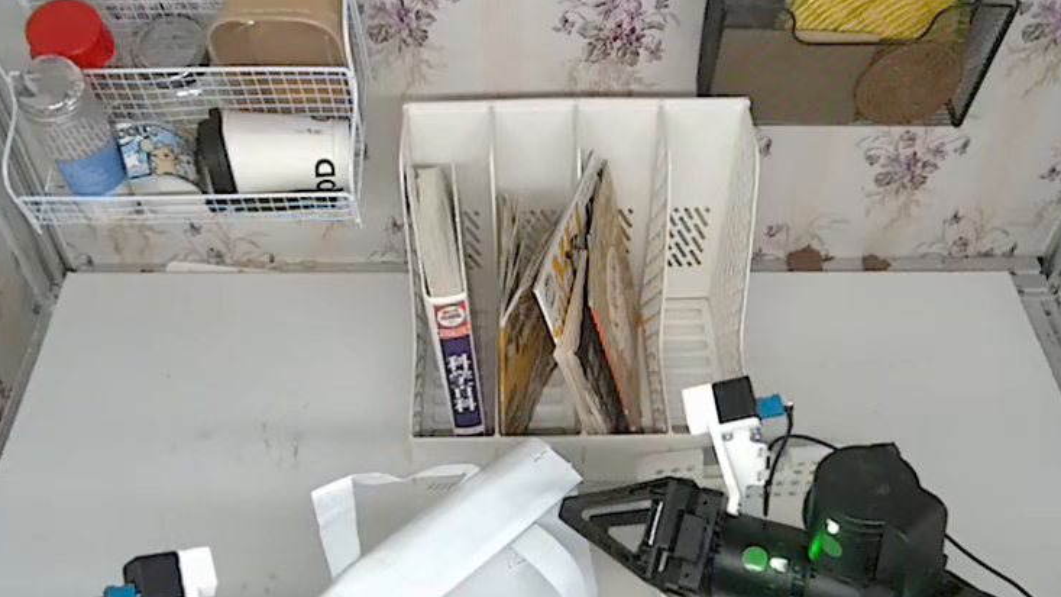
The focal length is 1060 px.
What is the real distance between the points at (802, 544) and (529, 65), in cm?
63.1
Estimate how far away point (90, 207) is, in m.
0.968
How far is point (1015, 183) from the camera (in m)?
1.192
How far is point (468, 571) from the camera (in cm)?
72.4
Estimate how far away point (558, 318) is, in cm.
90.8
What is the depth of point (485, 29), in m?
1.053
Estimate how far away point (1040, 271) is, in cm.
125.5
